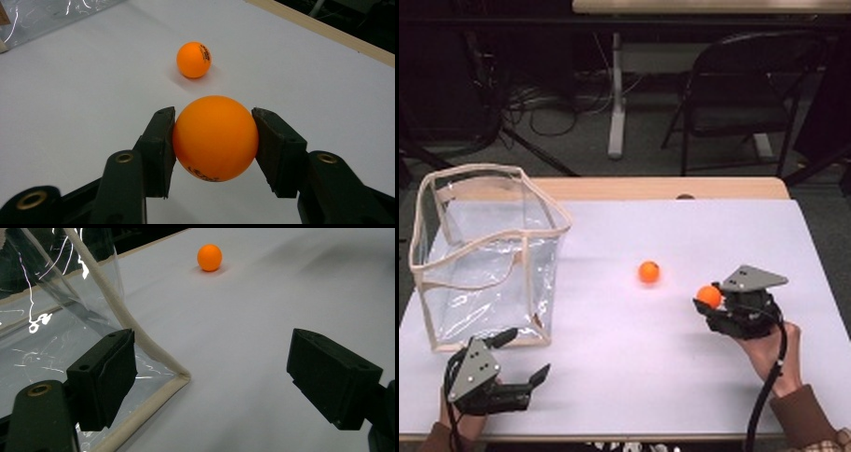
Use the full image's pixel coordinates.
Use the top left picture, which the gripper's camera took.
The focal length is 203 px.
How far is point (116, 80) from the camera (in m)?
0.229
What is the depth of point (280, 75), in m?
0.260
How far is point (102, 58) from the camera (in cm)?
24.8
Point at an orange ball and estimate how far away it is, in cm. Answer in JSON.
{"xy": [215, 138], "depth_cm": 7.5}
